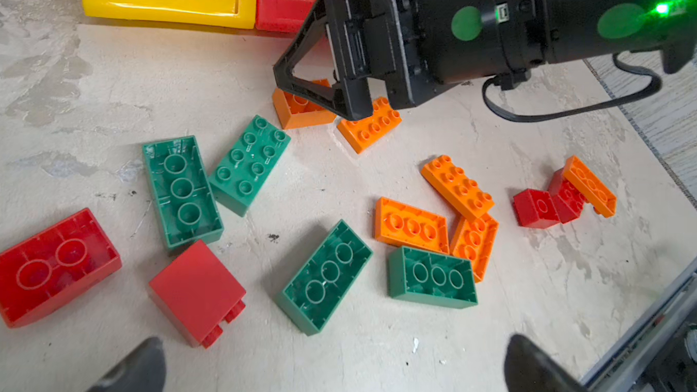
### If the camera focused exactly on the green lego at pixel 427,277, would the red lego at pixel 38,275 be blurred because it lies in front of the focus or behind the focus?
in front of the focus

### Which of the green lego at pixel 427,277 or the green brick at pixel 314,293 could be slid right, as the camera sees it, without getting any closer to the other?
the green lego

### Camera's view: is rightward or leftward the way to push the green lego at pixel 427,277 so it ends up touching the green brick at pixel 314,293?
leftward

